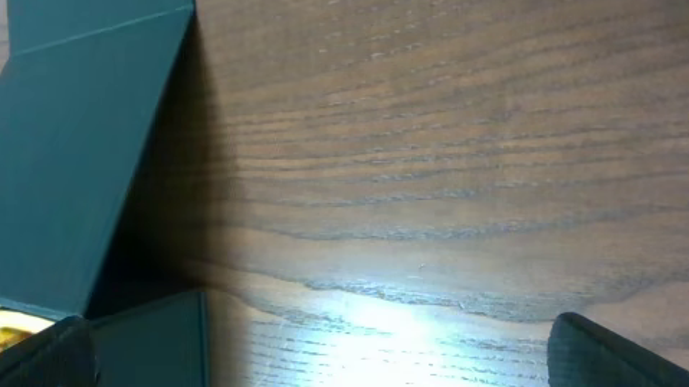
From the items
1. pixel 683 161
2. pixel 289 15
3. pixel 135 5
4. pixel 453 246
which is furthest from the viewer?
pixel 135 5

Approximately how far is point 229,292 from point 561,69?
0.203 m

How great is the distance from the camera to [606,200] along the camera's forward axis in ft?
0.602

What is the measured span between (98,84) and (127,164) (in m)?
0.079

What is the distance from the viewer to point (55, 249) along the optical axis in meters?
0.230

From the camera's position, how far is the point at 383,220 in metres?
0.224

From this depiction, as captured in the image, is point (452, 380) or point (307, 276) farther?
point (307, 276)

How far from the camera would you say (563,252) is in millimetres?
191

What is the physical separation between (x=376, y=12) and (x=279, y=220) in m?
0.116

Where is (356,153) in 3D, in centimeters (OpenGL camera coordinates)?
(0.5, 2.0, -22.7)

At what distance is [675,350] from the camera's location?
0.582 ft

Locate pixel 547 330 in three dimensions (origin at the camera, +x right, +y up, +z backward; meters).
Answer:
(0.082, -0.055, -0.196)

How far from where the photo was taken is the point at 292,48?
9.41 inches

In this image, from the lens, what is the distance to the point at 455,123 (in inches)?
8.09

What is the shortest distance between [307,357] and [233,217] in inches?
3.38

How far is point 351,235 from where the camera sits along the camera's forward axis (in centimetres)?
23.2

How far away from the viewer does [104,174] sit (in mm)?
236

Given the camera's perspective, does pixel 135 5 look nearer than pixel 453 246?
No

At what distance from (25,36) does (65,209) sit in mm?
193

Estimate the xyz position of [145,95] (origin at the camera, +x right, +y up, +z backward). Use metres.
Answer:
(-0.109, 0.054, -0.248)

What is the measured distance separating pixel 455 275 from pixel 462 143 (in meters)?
0.058

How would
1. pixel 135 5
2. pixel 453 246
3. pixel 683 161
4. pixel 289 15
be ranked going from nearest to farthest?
1. pixel 683 161
2. pixel 453 246
3. pixel 289 15
4. pixel 135 5
